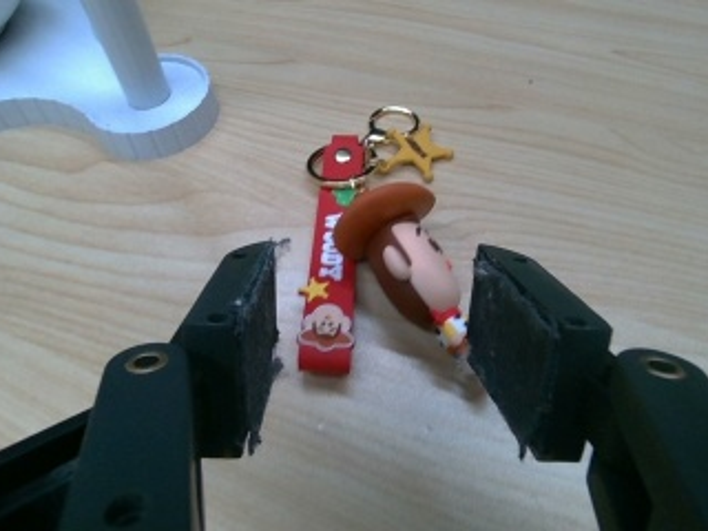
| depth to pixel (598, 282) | 17.5 centimeters. |
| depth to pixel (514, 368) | 8.9 centimeters. |
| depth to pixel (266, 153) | 21.5 centimeters. |
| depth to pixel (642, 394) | 6.5 centimeters. |
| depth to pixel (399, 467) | 14.2 centimeters. |
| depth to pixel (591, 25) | 26.6 centimeters. |
